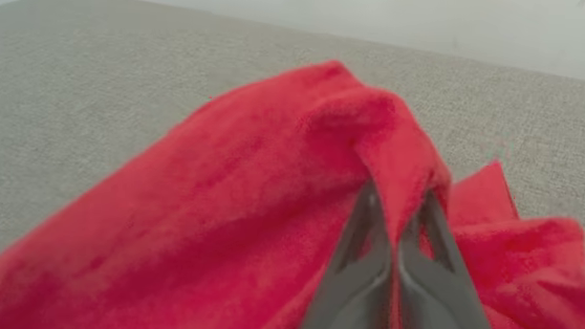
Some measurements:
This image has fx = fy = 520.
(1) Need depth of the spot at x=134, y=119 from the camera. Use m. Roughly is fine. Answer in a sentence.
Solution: From the lens, the spot at x=134, y=119 is about 0.34 m away.
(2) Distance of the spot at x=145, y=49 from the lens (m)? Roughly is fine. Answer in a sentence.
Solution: The depth of the spot at x=145, y=49 is 0.43 m.
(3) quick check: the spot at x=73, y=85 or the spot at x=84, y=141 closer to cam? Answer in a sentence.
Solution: From the camera's viewpoint, the closer of the spot at x=73, y=85 and the spot at x=84, y=141 is the spot at x=84, y=141.
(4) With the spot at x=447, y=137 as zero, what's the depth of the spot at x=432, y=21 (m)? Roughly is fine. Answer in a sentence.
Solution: Along the optical axis, the spot at x=432, y=21 is offset behind the spot at x=447, y=137 by 0.25 m.
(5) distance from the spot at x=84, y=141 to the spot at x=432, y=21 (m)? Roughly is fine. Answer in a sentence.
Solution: The actual distance between the spot at x=84, y=141 and the spot at x=432, y=21 is close to 0.35 m.
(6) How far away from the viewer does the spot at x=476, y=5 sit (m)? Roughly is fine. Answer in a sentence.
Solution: The camera sees the spot at x=476, y=5 at a depth of 0.49 m.
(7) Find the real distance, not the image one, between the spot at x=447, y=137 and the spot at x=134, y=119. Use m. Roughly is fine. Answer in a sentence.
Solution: The distance separating the spot at x=447, y=137 and the spot at x=134, y=119 is roughly 0.19 m.
